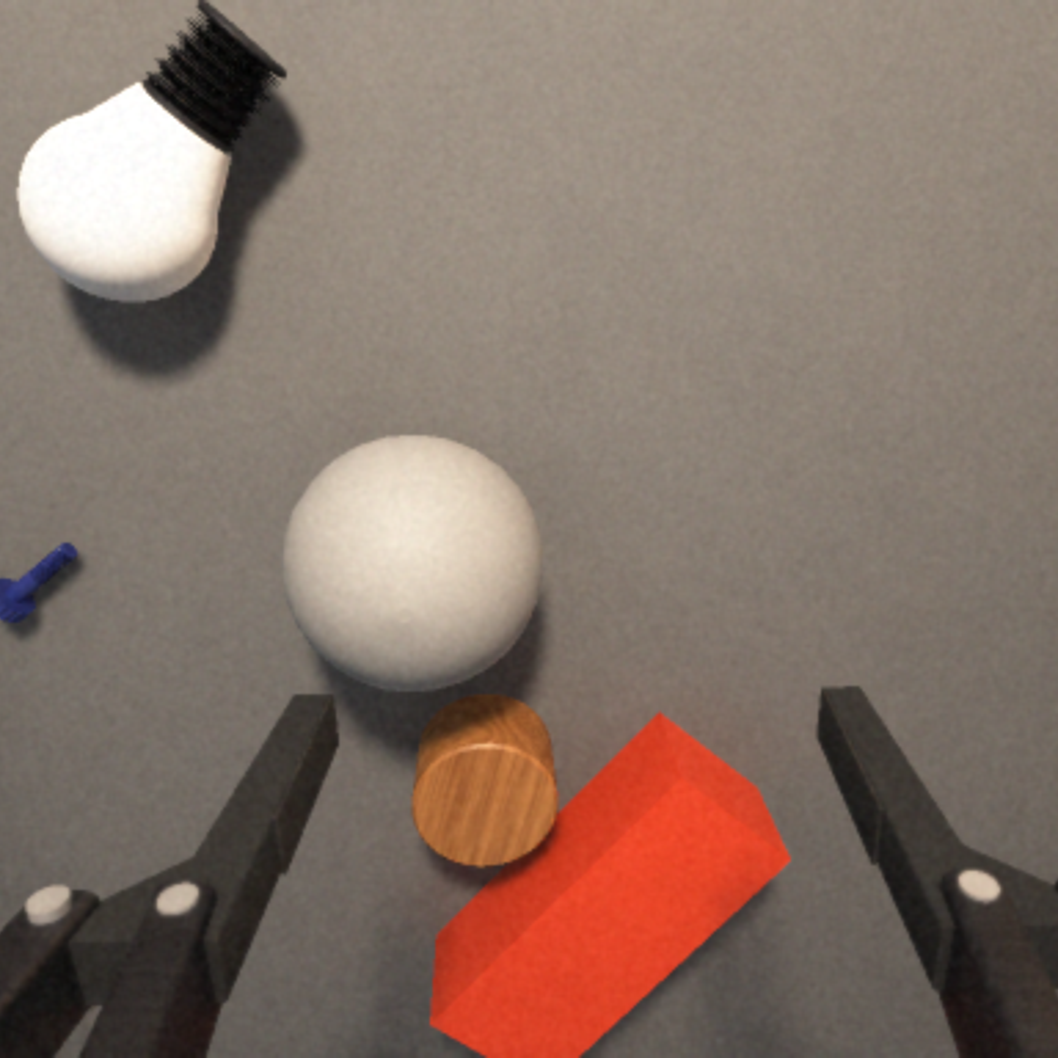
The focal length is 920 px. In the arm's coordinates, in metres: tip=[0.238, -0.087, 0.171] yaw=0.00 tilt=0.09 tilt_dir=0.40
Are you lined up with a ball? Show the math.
Ball: at (411, 563)
Where the gripper would land: (535, 473)
Error right in the image: about -0.035 m
Error up in the image: about -0.002 m
Image right, in the arm's axes = (cos(yaw), sin(yaw)) = (cos(0.00), sin(0.00)) = (1.000, 0.000)
Image up, in the arm's axes = (-sin(yaw), cos(yaw)) = (0.000, 1.000)
Move = error right * image right + error up * image up = -0.035 * (1.000, 0.000) + (-0.002) * (0.000, 1.000) = (-0.035, -0.002) m
New position = tip + move = (0.238, -0.087) + (-0.035, -0.002) = (0.203, -0.089) m
Length of the move = sqrt((-0.035)^2 + (-0.002)^2) = 0.035 m
Lined up (within 0.02 m)? 0.035 >= 0.02, so no
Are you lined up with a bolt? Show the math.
Bolt: at (20, 593)
Where the gripper would land: (535, 473)
Error right in the image: about -0.162 m
Error up in the image: about -0.030 m
Image right, in the arm's axes = (cos(yaw), sin(yaw)) = (cos(0.00), sin(0.00)) = (1.000, 0.000)
Image up, in the arm's axes = (-sin(yaw), cos(yaw)) = (0.000, 1.000)
Move = error right * image right + error up * image up = -0.162 * (1.000, 0.000) + (-0.030) * (0.000, 1.000) = (-0.162, -0.030) m
New position = tip + move = (0.238, -0.087) + (-0.162, -0.030) = (0.076, -0.117) m
Length of the move = sqrt((-0.162)^2 + (-0.030)^2) = 0.165 m
Lined up (within 0.02 m)? 0.165 >= 0.02, so no
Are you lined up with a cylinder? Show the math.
Cylinder: at (483, 781)
Where the gripper would land: (535, 473)
Error right in the image: about -0.021 m
Error up in the image: about -0.093 m
Image right, in the arm's axes = (cos(yaw), sin(yaw)) = (cos(0.00), sin(0.00)) = (1.000, 0.000)
Image up, in the arm's axes = (-sin(yaw), cos(yaw)) = (0.000, 1.000)
Move = error right * image right + error up * image up = -0.021 * (1.000, 0.000) + (-0.093) * (0.000, 1.000) = (-0.021, -0.093) m
New position = tip + move = (0.238, -0.087) + (-0.021, -0.093) = (0.217, -0.180) m
Length of the move = sqrt((-0.021)^2 + (-0.093)^2) = 0.095 m
Lined up (within 0.02 m)? 0.095 >= 0.02, so no
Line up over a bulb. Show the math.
Bulb: at (147, 169)
Where the gripper would land: (535, 473)
Error right in the image: about -0.094 m
Error up in the image: about 0.092 m
Image right, in the arm's axes = (cos(yaw), sin(yaw)) = (cos(0.00), sin(0.00)) = (1.000, 0.000)
Image up, in the arm's axes = (-sin(yaw), cos(yaw)) = (0.000, 1.000)
Move = error right * image right + error up * image up = -0.094 * (1.000, 0.000) + 0.092 * (0.000, 1.000) = (-0.094, 0.092) m
New position = tip + move = (0.238, -0.087) + (-0.094, 0.092) = (0.144, 0.005) m
Length of the move = sqrt((-0.094)^2 + 0.092^2) = 0.132 m
Lined up before the move (within 0.02 m)? 0.132 >= 0.02, so no
